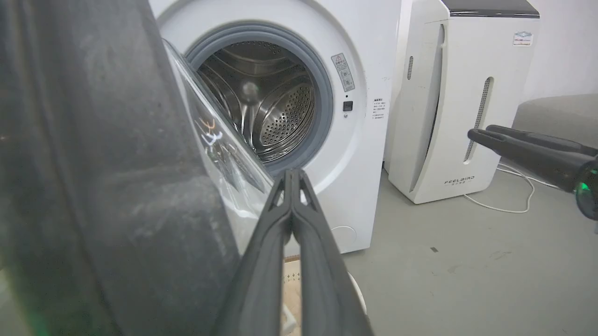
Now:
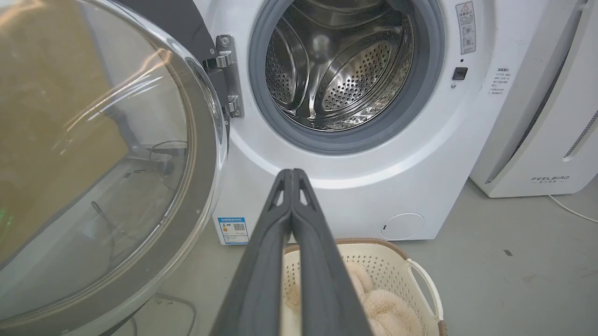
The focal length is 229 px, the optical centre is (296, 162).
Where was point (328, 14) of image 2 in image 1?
[251, 65]
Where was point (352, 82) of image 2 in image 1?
[283, 119]
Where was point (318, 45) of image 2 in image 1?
[248, 90]
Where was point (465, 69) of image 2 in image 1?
[351, 102]
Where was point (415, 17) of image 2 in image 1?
[303, 67]
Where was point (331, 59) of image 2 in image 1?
[261, 101]
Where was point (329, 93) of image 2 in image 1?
[264, 130]
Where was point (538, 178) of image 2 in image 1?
[450, 181]
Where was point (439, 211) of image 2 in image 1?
[365, 220]
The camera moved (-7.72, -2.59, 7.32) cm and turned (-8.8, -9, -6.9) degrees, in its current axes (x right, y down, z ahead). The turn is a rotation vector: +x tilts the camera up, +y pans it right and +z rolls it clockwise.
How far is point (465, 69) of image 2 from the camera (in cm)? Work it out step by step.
Match in image 1: (351, 102)
Lens distortion: too large to triangulate
Estimated depth ≈ 38.9 cm
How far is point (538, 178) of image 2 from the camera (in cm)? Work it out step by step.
Match in image 1: (450, 181)
Lens distortion: too large to triangulate
Estimated depth ≈ 72.2 cm
